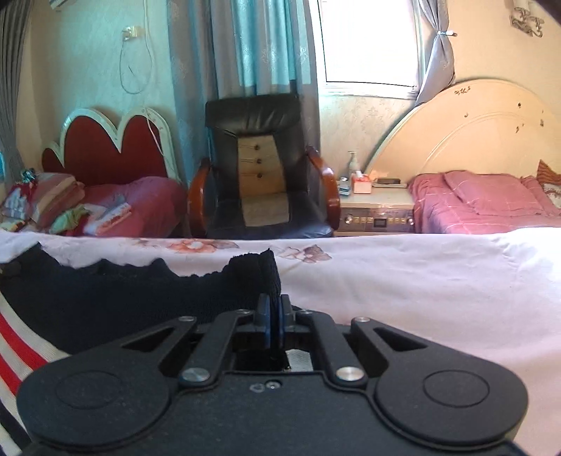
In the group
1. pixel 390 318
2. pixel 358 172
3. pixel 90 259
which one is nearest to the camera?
pixel 390 318

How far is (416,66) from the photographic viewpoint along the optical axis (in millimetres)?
1033

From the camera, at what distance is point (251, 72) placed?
1.13 m

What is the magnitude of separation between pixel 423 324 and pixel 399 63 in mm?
1441

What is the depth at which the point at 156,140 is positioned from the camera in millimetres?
1381

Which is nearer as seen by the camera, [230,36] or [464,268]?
[464,268]

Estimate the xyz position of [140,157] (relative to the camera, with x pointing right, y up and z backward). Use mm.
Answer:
(-847, 515, -1438)

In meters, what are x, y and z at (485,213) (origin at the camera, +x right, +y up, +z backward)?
(0.977, 0.117, -0.919)

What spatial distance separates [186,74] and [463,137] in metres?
1.56

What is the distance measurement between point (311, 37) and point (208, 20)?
534 mm

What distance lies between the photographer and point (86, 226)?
1.01 metres

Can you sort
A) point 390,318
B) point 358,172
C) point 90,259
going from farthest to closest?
point 358,172 → point 90,259 → point 390,318

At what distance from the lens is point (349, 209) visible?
120.5 cm

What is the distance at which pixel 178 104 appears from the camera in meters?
1.22

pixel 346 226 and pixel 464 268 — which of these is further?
pixel 346 226

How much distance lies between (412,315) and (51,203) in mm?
1776

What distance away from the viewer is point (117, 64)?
1168 mm

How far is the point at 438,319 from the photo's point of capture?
6.95 inches

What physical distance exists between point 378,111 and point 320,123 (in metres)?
0.33

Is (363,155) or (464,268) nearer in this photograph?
(464,268)

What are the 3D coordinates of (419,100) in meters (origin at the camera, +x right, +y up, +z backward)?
(0.756, 0.725, -1.075)

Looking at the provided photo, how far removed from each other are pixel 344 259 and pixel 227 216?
2.878 ft

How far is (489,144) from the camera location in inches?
42.17
